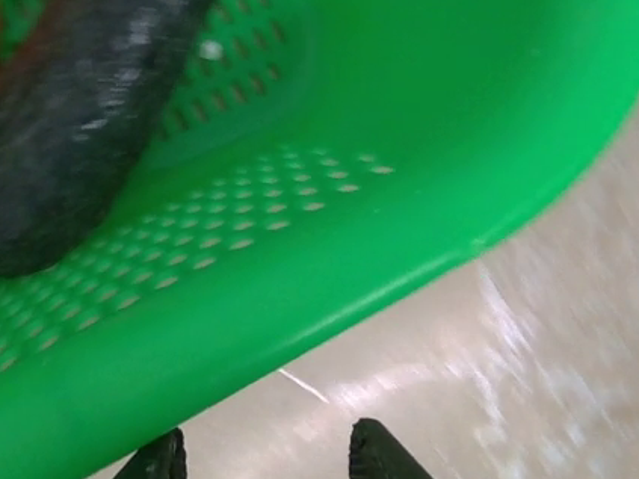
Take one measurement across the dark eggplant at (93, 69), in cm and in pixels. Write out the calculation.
Physical span ≈ 3.6 cm
Endpoints: (27, 38), (163, 103)
Apparent span = √((163 - 27)² + (103 - 38)²) = 151 px
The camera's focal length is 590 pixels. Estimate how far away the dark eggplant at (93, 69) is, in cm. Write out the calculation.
Depth = focal length · physical span / apparent span = 590 · 3.6 / 151 = 14.1 cm
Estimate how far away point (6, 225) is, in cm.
13.6
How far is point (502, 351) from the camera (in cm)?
20.0
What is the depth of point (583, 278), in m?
0.205
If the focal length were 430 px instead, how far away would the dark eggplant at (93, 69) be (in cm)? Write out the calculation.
Depth = focal length · physical span / apparent span = 430 · 3.6 / 151 = 10.3 cm
